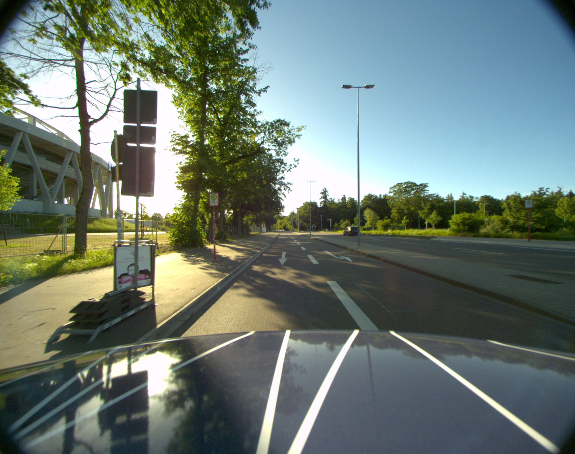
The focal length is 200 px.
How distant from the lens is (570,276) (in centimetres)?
606

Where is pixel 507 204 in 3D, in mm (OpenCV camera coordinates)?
(23045, -2607, 21298)

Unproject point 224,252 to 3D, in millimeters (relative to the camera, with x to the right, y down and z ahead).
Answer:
(-4283, 1551, 13494)

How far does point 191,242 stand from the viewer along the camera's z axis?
15.7 metres

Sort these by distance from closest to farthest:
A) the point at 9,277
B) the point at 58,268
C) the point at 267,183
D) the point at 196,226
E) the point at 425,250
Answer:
the point at 9,277 < the point at 58,268 < the point at 425,250 < the point at 196,226 < the point at 267,183

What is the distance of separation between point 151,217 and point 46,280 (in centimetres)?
3365

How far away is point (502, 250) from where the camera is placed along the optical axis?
1177cm

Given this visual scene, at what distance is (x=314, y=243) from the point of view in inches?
889

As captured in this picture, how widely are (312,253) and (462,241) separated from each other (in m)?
14.3

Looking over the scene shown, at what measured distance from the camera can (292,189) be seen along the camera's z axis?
46.9 meters

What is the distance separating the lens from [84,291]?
5.10m

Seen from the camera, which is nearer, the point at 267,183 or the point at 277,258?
the point at 277,258

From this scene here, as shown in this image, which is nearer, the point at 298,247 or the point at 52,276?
the point at 52,276

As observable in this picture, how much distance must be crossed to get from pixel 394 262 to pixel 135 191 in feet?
29.7

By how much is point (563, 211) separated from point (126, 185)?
53.3 metres

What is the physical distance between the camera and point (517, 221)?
22.1 metres

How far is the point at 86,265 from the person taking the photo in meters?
7.30

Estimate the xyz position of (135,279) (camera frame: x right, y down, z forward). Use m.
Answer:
(-3.16, 1.03, 4.17)

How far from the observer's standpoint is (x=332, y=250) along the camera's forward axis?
47.9ft

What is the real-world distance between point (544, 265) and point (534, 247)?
742 cm

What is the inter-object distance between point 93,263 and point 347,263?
10.5 metres

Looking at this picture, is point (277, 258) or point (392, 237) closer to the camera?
point (277, 258)

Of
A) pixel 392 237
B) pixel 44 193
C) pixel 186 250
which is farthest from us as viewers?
pixel 44 193
